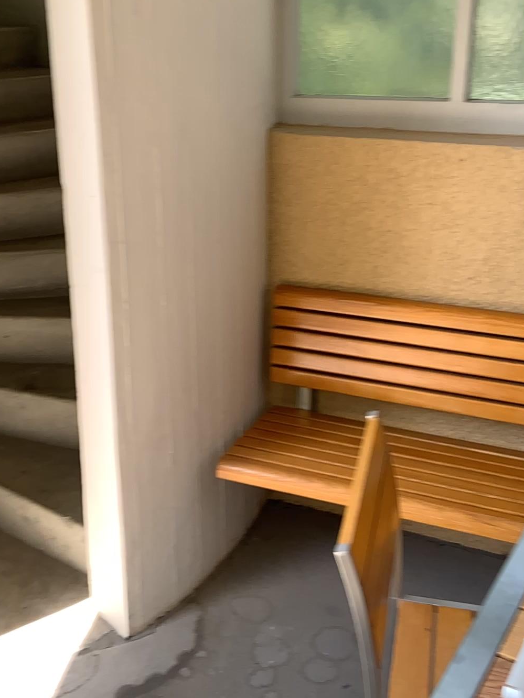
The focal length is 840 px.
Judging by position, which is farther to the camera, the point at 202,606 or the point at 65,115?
the point at 202,606

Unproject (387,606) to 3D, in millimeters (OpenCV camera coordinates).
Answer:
(245, 500, 1689)

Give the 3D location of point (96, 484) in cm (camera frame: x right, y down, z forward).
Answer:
(-43, 35, 220)

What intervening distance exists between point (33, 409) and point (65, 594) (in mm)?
653

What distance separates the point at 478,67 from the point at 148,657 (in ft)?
5.95

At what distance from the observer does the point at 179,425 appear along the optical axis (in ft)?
7.42

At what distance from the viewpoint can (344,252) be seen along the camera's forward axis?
2477mm

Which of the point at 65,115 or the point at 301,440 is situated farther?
the point at 301,440

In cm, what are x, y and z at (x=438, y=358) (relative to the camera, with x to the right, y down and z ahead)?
(50, 3, 241)

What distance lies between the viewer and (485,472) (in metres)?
2.25

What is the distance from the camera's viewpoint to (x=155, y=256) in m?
2.02

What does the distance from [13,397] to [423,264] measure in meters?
1.42

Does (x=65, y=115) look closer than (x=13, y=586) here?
Yes

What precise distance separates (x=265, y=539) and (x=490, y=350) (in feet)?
3.00

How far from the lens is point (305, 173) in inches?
95.3

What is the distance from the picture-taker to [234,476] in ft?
7.65

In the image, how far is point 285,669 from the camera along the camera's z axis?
2.18 metres

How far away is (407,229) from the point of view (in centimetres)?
238

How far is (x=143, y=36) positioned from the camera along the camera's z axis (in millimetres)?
1803

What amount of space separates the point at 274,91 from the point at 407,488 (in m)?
1.18

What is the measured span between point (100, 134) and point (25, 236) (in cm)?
146
